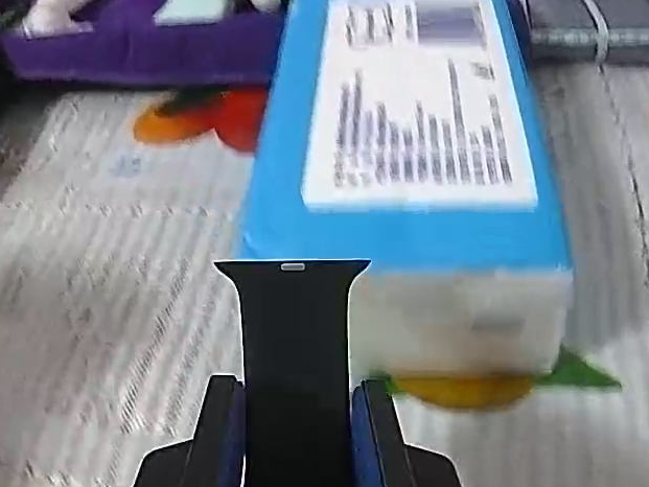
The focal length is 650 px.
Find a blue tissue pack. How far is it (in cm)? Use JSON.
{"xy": [403, 142], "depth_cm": 18.4}
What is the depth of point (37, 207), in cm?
28.4
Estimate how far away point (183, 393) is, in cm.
20.5
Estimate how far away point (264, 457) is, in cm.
11.2
